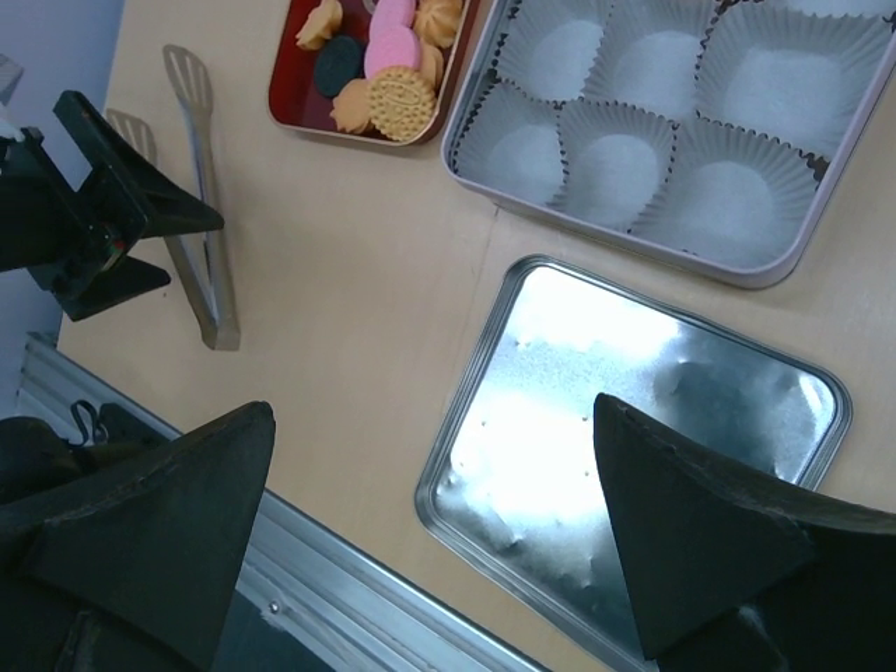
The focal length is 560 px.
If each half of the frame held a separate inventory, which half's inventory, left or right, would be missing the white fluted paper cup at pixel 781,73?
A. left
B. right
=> A. left
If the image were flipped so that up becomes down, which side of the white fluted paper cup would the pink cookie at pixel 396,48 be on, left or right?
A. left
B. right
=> A. left
